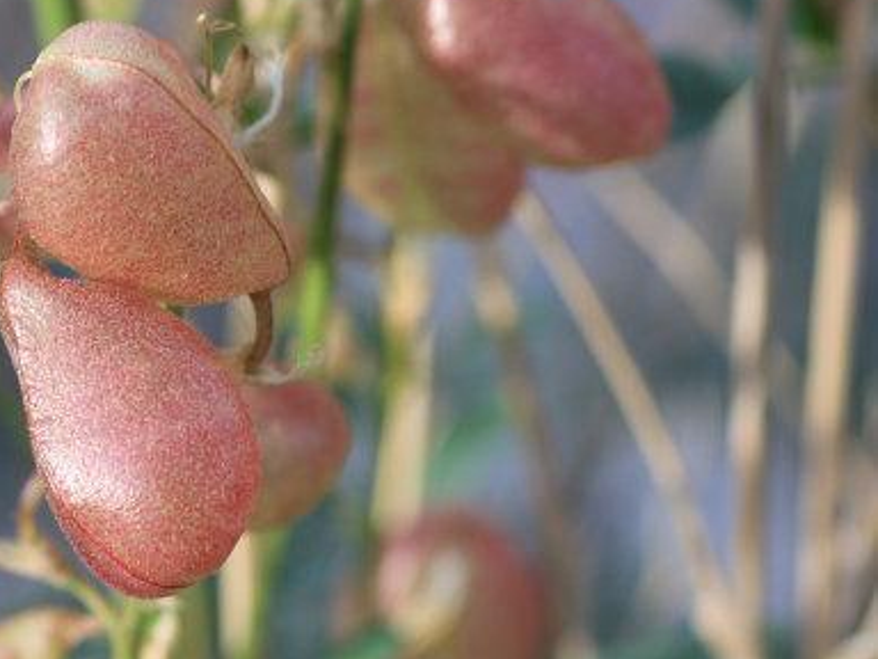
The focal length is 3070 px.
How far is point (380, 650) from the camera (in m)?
0.343
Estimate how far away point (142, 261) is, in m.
0.216
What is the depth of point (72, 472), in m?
0.213
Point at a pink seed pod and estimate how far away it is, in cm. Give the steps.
Position in the image: (129, 429)
Edge pixels: (24, 255), (206, 575)
Size in the image = √((206 − 24)² + (575 − 255)²) = 368 px
Real size ≈ 2.6 cm
Depth = focal length × real size / size in the image = 3070 × 2.6 / 368 = 21.7 cm
